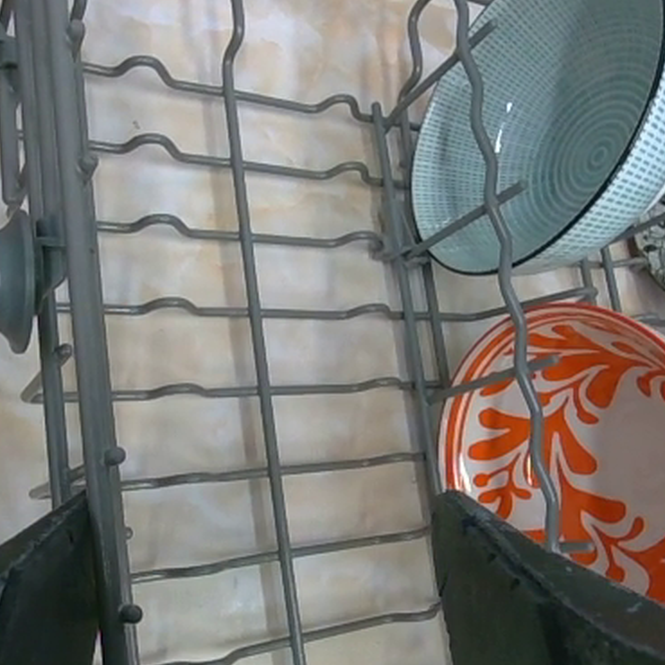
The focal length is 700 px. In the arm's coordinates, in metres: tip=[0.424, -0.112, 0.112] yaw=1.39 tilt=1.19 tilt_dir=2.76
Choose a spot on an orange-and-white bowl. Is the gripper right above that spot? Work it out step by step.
Orange-and-white bowl: pixel (649, 452)
Going straight down, the gripper lands at: (153, 546)
Error right in the image ≈ 0.155 m
Error up in the image ≈ 0.032 m
Image right, in the arm's axes = (cos(yaw), sin(yaw)) = (cos(1.39), sin(1.39)) = (0.180, 0.984)
Image up, in the arm's axes = (-sin(yaw), cos(yaw)) = (-0.984, 0.180)
Move = error right * image right + error up * image up = 0.155 * (0.180, 0.984) + 0.032 * (-0.984, 0.180) = (-0.004, 0.158) m
New position = tip + move = (0.424, -0.112) + (-0.004, 0.158) = (0.420, 0.046) m
Length of the move = sqrt((-0.004)^2 + 0.158^2) = 0.158 m
Lined up (within 0.02 m)? 0.158 >= 0.02, so no
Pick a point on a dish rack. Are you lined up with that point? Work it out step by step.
Dish rack: pixel (42, 259)
Going straight down, the gripper lands at: (153, 546)
Error right in the image ≈ -0.051 m
Error up in the image ≈ 0.051 m
Image right, in the arm's axes = (cos(yaw), sin(yaw)) = (cos(1.39), sin(1.39)) = (0.180, 0.984)
Image up, in the arm's axes = (-sin(yaw), cos(yaw)) = (-0.984, 0.180)
Move = error right * image right + error up * image up = -0.051 * (0.180, 0.984) + 0.051 * (-0.984, 0.180) = (-0.059, -0.041) m
New position = tip + move = (0.424, -0.112) + (-0.059, -0.041) = (0.365, -0.153) m
Length of the move = sqrt((-0.059)^2 + (-0.041)^2) = 0.072 m
Lined up (within 0.02 m)? 0.072 >= 0.02, so no
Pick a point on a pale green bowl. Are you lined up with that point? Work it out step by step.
Pale green bowl: pixel (590, 70)
Going straight down, the gripper lands at: (153, 546)
Error right in the image ≈ 0.124 m
Error up in the image ≈ 0.162 m
Image right, in the arm's axes = (cos(yaw), sin(yaw)) = (cos(1.39), sin(1.39)) = (0.180, 0.984)
Image up, in the arm's axes = (-sin(yaw), cos(yaw)) = (-0.984, 0.180)
Move = error right * image right + error up * image up = 0.124 * (0.180, 0.984) + 0.162 * (-0.984, 0.180) = (-0.137, 0.151) m
New position = tip + move = (0.424, -0.112) + (-0.137, 0.151) = (0.287, 0.039) m
Length of the move = sqrt((-0.137)^2 + 0.151^2) = 0.204 m
Lined up (within 0.02 m)? 0.204 >= 0.02, so no
